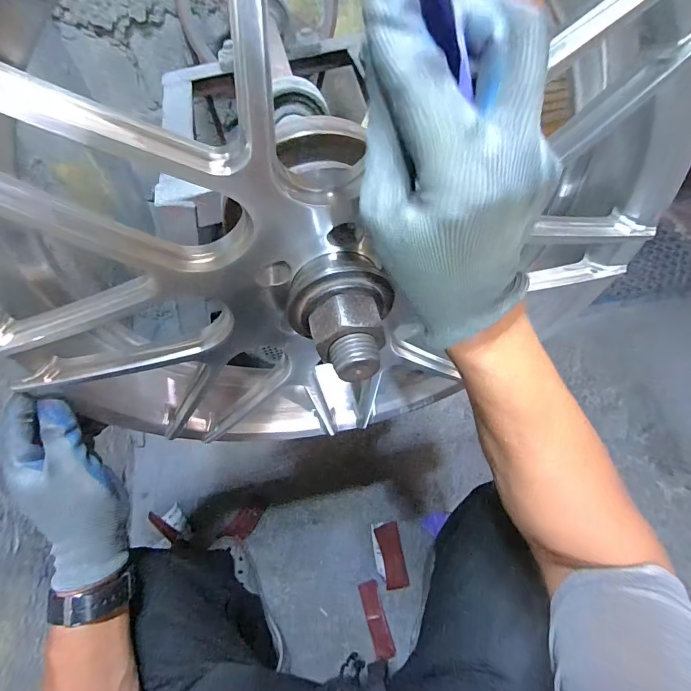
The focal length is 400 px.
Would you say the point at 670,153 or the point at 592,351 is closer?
the point at 670,153

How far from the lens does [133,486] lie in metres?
0.91

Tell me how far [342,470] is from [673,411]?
773 mm

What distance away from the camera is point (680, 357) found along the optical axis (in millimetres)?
997

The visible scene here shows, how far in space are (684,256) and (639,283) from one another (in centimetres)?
17.6

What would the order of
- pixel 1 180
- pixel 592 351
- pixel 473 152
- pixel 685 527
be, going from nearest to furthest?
1. pixel 473 152
2. pixel 1 180
3. pixel 685 527
4. pixel 592 351

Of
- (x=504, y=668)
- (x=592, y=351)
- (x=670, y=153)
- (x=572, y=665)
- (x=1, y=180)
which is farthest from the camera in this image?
(x=592, y=351)

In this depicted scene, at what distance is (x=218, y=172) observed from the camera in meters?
0.21

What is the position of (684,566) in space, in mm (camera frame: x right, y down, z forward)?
(649, 423, 759)

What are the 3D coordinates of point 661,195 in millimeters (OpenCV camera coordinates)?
(249, -118, 313)

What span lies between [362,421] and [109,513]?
0.989 ft

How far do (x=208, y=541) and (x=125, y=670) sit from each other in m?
0.52

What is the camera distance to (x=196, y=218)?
0.53m

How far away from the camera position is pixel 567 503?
0.869ft

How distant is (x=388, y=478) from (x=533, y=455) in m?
0.69

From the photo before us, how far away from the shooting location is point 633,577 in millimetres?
256

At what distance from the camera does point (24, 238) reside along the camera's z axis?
304 mm

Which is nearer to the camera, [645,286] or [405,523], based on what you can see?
[405,523]

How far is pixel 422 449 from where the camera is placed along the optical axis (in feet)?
3.08

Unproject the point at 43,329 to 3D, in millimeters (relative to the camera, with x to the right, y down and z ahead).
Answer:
(-219, -11, 287)

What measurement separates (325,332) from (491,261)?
13.8cm

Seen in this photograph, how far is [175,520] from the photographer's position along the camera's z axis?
2.828 ft
